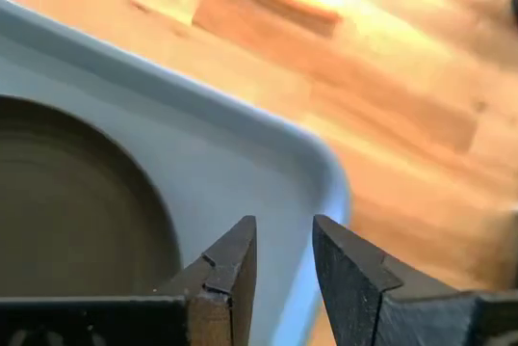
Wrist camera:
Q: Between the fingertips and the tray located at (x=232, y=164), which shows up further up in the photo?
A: The tray located at (x=232, y=164) is further up in the photo.
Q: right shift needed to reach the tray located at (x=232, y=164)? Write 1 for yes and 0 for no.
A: 0
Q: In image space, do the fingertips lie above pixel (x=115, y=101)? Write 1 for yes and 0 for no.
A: 0.
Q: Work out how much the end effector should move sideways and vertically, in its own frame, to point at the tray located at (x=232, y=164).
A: It's 3.3 cm left and 3.0 cm down in the gripper's frame.
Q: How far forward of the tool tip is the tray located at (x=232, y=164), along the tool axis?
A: 15.6 cm more.
